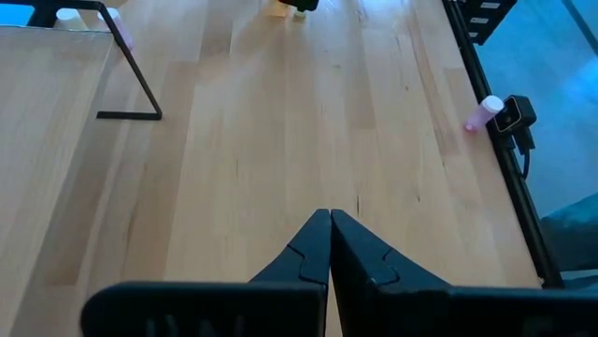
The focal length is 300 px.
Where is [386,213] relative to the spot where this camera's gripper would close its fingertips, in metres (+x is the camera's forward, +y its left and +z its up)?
(0.300, -0.105, -0.039)

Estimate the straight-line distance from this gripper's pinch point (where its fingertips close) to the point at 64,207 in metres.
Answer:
0.235

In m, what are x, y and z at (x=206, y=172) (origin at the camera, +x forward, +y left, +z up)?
(0.410, 0.129, -0.002)

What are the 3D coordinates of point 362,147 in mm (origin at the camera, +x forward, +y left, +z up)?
(451, -90, 35)

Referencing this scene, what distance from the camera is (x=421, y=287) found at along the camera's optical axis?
0.056 meters

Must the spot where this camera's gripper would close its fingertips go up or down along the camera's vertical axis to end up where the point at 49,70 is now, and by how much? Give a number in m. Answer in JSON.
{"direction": "up", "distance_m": 0.113}

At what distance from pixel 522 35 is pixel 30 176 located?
7.965ft

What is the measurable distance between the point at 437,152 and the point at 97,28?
1.934 feet

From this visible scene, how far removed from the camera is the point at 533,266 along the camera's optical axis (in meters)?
0.400

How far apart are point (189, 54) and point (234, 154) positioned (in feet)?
0.673

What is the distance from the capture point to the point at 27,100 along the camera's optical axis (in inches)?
10.44

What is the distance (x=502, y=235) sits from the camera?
41.4 centimetres

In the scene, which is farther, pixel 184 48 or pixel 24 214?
pixel 184 48

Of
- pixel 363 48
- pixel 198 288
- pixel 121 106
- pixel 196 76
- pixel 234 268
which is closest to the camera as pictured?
pixel 198 288

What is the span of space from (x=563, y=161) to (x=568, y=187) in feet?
0.480

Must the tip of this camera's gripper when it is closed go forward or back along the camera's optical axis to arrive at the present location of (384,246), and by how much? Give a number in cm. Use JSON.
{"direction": "back", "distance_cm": 3.5}

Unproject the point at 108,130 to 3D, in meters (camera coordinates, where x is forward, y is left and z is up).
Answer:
(0.423, 0.272, 0.057)

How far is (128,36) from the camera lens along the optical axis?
19.39 inches

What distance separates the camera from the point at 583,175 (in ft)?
4.699

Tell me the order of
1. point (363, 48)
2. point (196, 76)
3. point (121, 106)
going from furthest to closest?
point (363, 48) → point (196, 76) → point (121, 106)

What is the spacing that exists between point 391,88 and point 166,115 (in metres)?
0.360

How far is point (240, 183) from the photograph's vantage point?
1.339ft

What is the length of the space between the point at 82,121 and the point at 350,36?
17.92 inches

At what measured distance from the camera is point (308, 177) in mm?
422

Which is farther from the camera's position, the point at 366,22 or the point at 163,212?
the point at 366,22

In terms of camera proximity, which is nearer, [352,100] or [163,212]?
[163,212]

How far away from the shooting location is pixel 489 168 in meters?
0.460
